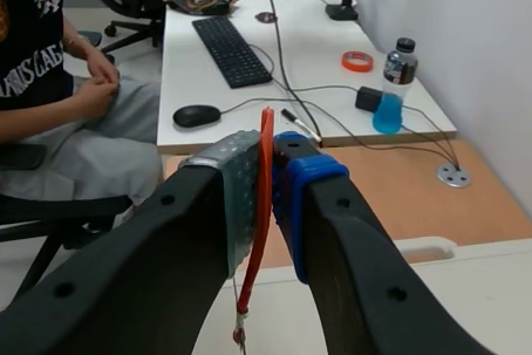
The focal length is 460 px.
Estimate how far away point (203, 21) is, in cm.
142.7
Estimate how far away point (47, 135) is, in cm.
106.9
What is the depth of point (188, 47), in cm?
130.5
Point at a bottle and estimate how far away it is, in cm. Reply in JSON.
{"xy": [402, 65], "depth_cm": 96.3}
